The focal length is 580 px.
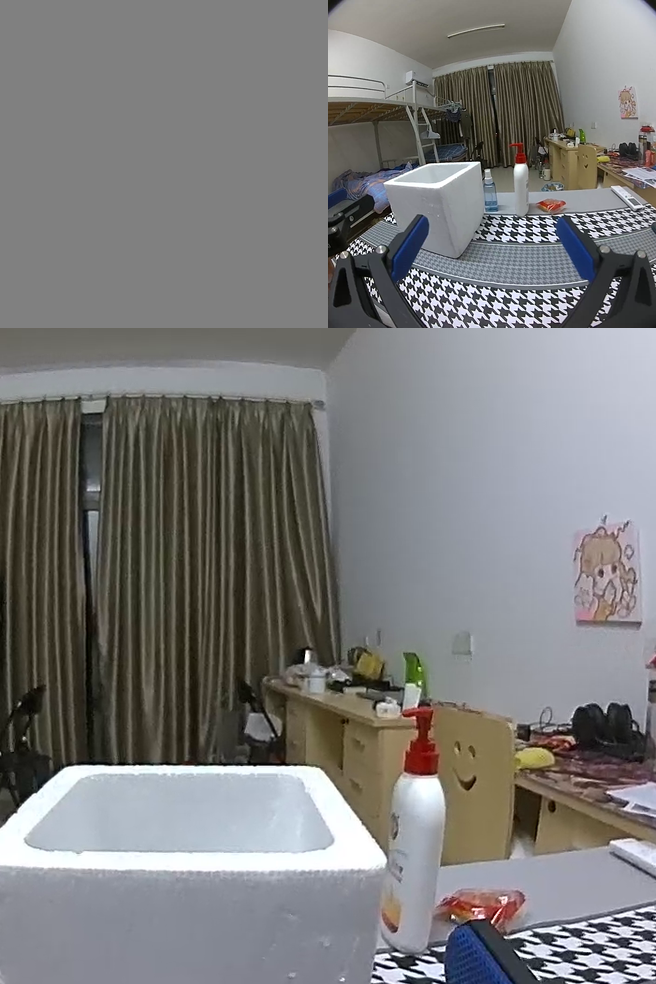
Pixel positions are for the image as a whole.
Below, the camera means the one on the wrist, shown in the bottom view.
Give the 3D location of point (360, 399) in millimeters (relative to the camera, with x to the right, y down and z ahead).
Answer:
(281, -1688, 3543)

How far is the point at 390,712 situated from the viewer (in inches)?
79.25

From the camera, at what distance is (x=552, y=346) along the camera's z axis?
1.769 meters

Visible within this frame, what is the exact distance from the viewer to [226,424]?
153.18 inches

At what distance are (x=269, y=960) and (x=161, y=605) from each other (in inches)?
146.79

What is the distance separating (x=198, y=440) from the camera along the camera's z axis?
3.817 m

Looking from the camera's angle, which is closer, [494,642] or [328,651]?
[494,642]

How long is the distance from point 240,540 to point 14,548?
1.549 m

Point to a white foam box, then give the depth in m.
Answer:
[183,947], 0.202 m

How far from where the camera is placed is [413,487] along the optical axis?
2.941 m

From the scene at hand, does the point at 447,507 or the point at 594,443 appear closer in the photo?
the point at 594,443

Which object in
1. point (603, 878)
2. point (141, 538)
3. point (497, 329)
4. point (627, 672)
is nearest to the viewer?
point (603, 878)

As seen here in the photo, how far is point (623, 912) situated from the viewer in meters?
0.503

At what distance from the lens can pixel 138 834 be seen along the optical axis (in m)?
0.349

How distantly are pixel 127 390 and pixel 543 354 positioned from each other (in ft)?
9.760

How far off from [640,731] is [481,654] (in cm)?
93.8

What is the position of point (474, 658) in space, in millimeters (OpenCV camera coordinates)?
(631, -3, 2425)

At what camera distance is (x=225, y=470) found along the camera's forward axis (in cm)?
388.2
